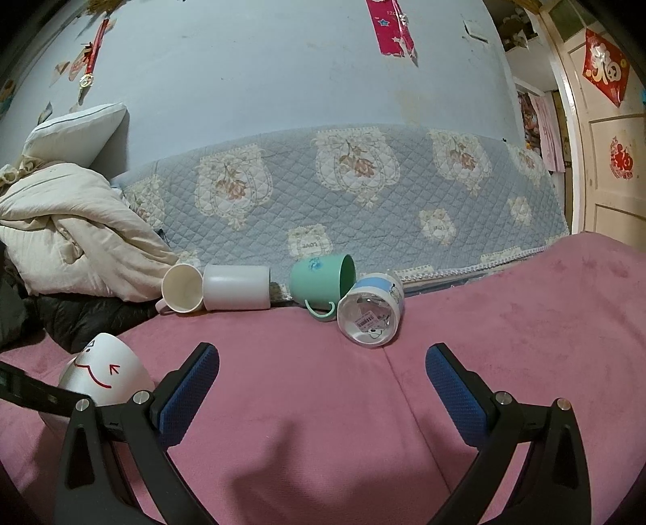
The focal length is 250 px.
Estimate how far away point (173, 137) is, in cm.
55.7
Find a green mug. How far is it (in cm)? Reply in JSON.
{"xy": [319, 281], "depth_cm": 36.6}
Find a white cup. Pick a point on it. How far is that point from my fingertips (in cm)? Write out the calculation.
Where the fingertips would meet: at (324, 341), depth ≈ 12.9 cm
White cup: at (229, 286), depth ≈ 37.5 cm
Ahead = object depth - fingertip depth = 37.5 - 12.9 = 24.6 cm
Right of the fingertips ≈ -14.7 cm
Down from the fingertips ≈ -1.4 cm
Total distance = sqrt(ahead^2 + right^2 + down^2) = sqrt(24.6^2 + (-14.7)^2 + (-1.4)^2) = 28.7 cm
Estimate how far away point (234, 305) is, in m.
0.38
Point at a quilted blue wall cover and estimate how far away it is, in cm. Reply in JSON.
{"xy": [420, 203], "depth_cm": 51.9}
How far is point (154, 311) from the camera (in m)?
0.37
